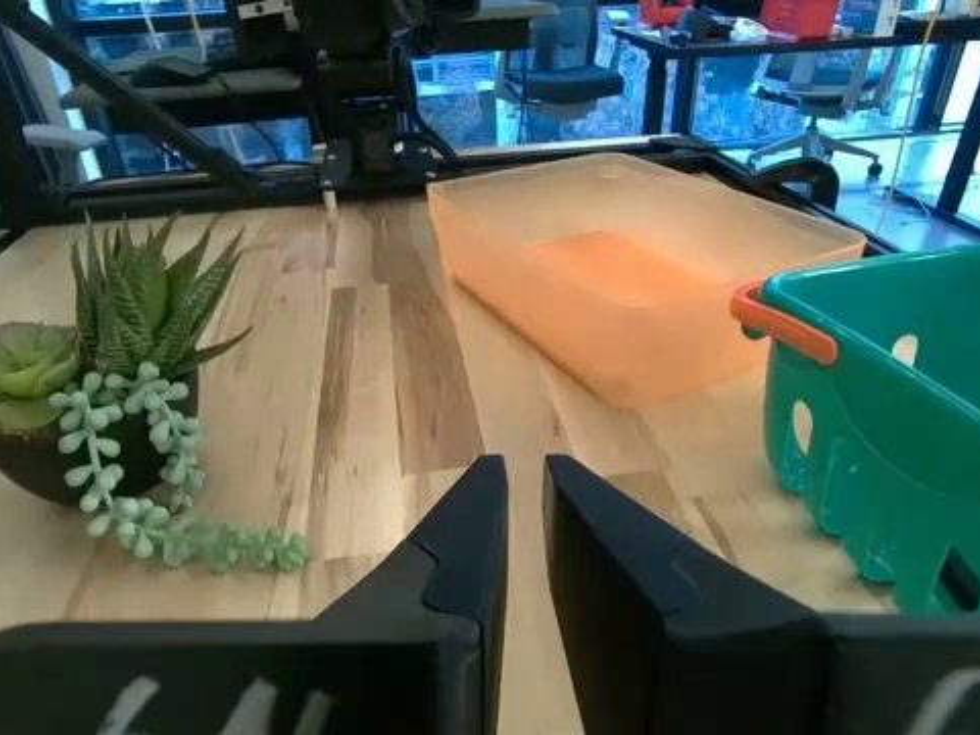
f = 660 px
The lateral and vertical move bringing the gripper in line with the teal basket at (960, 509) is 13.3 cm to the right and 5.0 cm down.
Looking down the gripper's axis, the fingertips are behind the teal basket by 6.8 cm.
